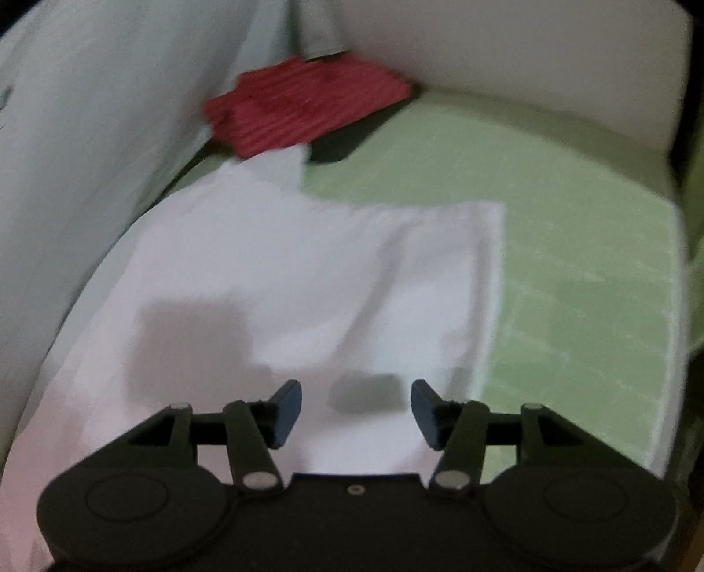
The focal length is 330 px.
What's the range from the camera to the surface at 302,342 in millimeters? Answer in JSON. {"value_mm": 218}
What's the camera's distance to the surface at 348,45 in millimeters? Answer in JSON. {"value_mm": 395}
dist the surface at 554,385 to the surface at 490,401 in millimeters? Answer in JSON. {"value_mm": 41}
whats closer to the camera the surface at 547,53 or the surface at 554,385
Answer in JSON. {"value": "surface at 554,385"}
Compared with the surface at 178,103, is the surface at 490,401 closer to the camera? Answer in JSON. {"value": true}
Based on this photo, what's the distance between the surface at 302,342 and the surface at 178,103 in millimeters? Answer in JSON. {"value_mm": 347}
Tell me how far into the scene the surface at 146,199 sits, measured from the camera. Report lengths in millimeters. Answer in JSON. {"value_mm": 352}
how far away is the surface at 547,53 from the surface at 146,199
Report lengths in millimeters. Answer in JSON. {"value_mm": 533}
